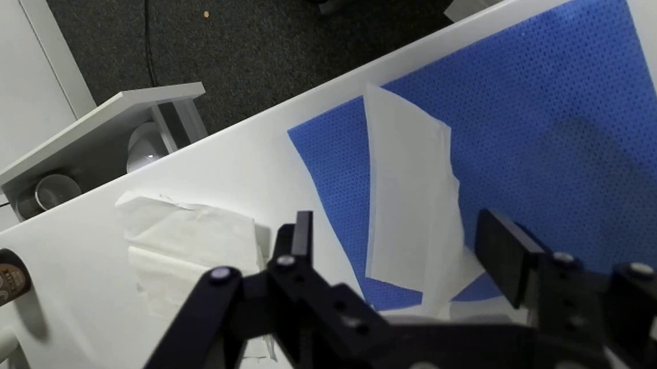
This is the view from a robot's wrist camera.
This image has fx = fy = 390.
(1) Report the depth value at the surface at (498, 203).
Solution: The surface at (498, 203) lies at roughly 29.8 centimetres from the camera.
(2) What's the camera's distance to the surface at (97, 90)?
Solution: The surface at (97, 90) is at a depth of 173.4 centimetres.
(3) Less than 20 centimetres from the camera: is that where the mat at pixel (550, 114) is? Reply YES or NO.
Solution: NO
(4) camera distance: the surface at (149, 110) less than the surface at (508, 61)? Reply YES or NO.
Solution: NO
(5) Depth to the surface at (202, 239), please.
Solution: The distance between the lens and the surface at (202, 239) is 44.4 centimetres.
